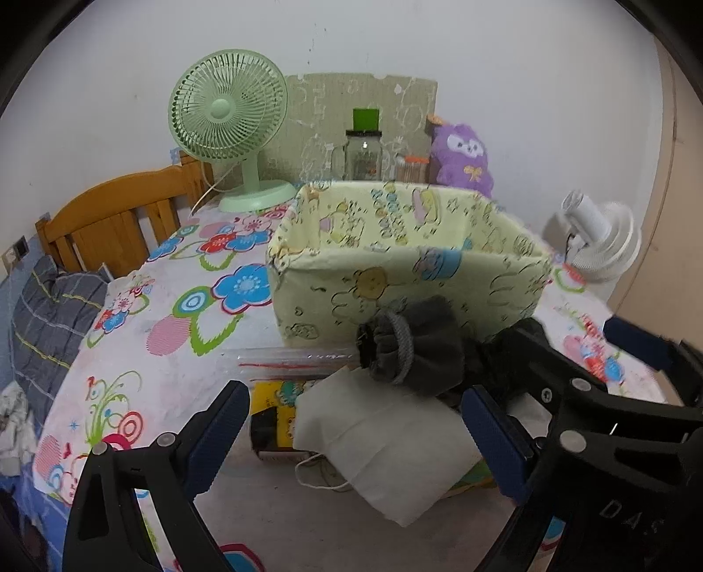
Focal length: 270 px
How far is pixel (440,108) from pixel (313,480) (mm)? Format: JSON

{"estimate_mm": 729}

Tell me how far into the scene pixel (569,273) sits, measured from the camera. [mm] Format: JSON

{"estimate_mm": 329}

Could you estimate how far pixel (293,277) is from the camera (mm)? Format: JSON

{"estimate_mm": 150}

which one is more distant pixel (413,108) or pixel (473,341)
Format: JSON

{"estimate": "pixel (413,108)"}

Which is nearer to us in this shot, pixel (440,108) or pixel (338,360)? Format: JSON

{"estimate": "pixel (338,360)"}

Pixel (313,480) is less than 300 mm from camera, true? Format: JSON

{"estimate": true}

Between pixel (473,341) and pixel (413,108), what's the distance (mm)? Format: JSON

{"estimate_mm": 595}

